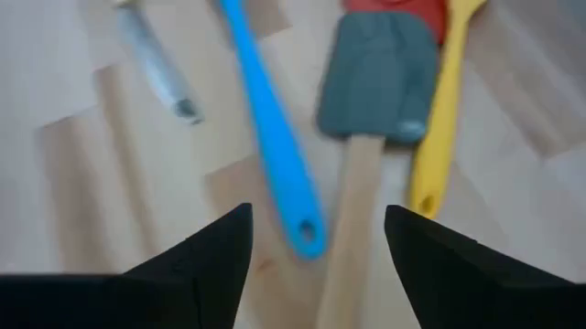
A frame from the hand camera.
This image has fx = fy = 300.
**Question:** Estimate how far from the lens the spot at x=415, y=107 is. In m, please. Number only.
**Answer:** 0.163

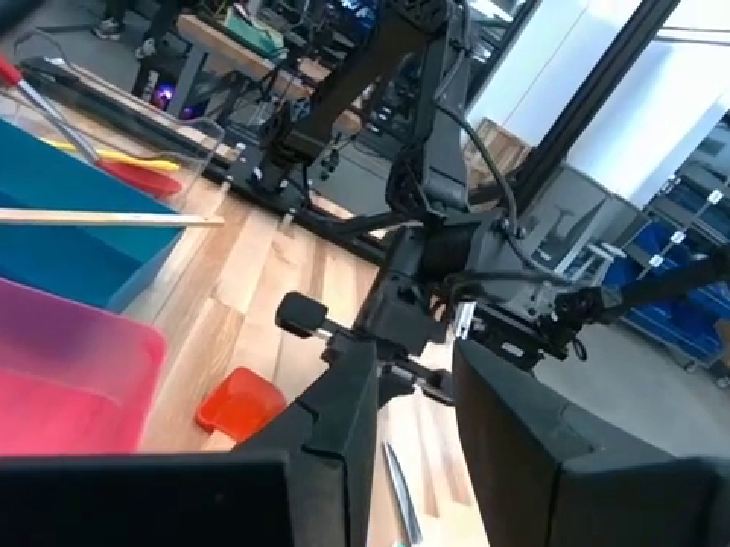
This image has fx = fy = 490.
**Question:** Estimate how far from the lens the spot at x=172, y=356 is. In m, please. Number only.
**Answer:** 0.434

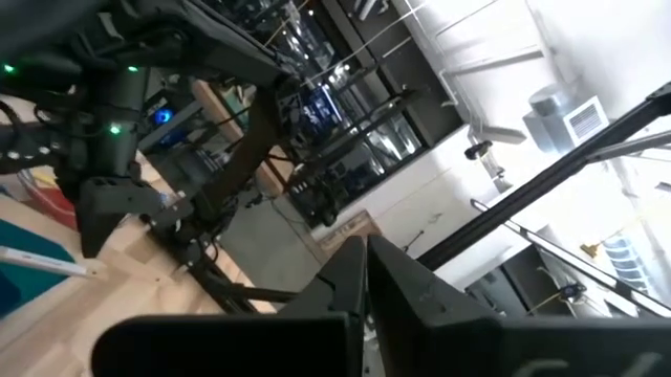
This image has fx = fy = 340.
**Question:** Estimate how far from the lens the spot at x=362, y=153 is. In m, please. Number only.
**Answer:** 4.954

